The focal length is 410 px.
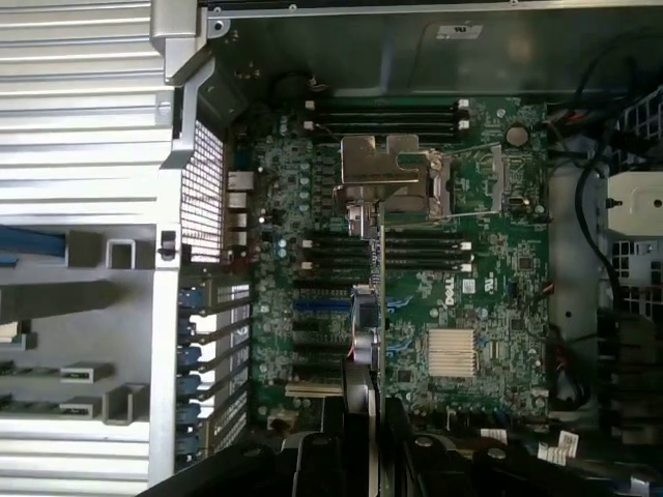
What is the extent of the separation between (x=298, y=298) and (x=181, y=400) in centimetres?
16.0

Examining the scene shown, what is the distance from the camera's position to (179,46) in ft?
0.879

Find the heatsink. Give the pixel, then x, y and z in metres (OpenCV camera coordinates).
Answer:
[452,353], at (0.114, 0.094, 0.382)

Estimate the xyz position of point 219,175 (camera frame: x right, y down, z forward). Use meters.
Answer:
(-0.099, -0.069, 0.361)

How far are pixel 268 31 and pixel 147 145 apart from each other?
0.213m

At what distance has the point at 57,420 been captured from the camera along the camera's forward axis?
43.2 centimetres

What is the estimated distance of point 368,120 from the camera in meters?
0.402

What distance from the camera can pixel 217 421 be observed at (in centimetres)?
31.4

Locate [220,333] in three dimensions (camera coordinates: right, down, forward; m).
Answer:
(-0.088, 0.064, 0.326)

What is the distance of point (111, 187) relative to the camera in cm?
43.9

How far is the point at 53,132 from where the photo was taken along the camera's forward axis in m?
0.449

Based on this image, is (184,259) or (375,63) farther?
(375,63)

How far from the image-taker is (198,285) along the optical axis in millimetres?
299

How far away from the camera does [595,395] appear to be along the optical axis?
37.6 centimetres

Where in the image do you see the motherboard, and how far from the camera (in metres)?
(476, 260), 0.392 metres

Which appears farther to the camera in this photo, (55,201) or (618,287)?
(55,201)

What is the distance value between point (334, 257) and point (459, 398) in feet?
0.590

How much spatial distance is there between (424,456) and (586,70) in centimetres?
37.8

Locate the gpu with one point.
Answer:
(366,310)

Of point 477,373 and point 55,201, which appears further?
point 55,201
